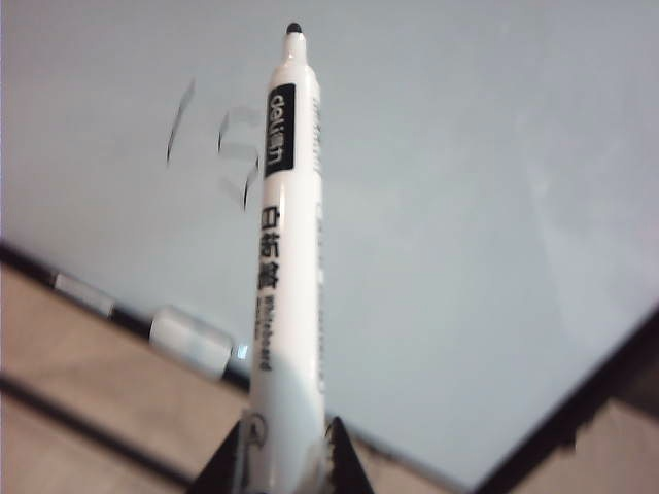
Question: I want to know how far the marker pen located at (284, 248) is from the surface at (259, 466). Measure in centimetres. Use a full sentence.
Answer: The distance of the marker pen located at (284, 248) from the surface at (259, 466) is about 4.2 cm.

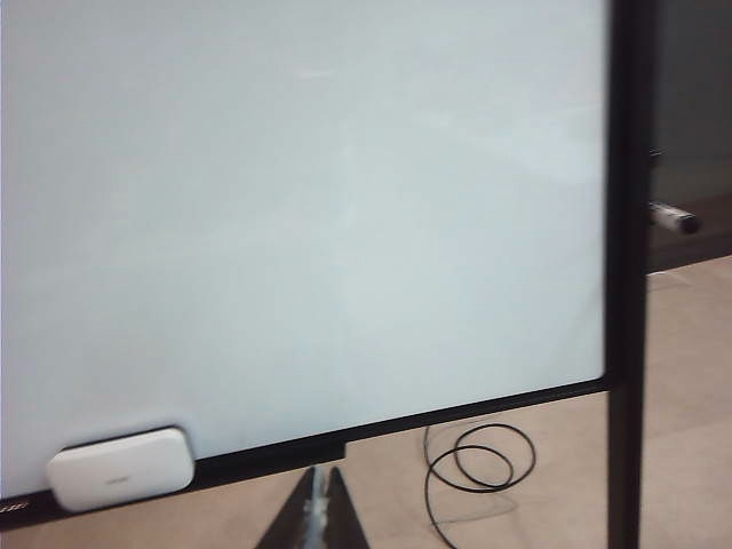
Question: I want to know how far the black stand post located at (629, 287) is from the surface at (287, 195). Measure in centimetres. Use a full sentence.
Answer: The distance of the black stand post located at (629, 287) from the surface at (287, 195) is about 32.9 cm.

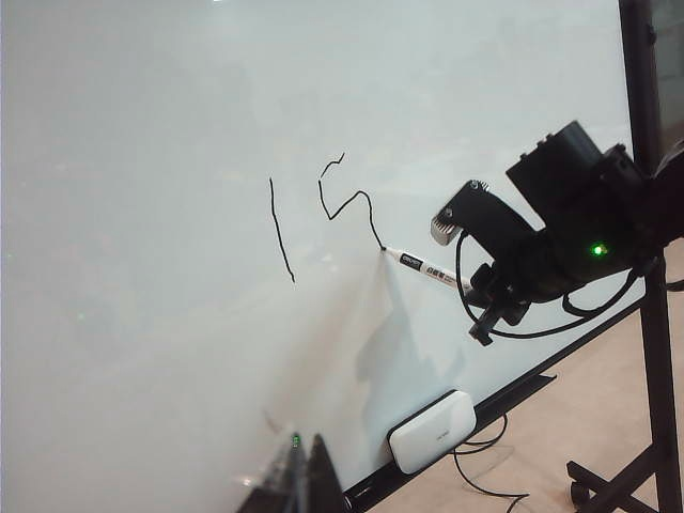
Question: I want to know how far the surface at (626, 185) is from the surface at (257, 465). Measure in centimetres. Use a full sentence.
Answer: The distance of the surface at (626, 185) from the surface at (257, 465) is about 47.1 cm.

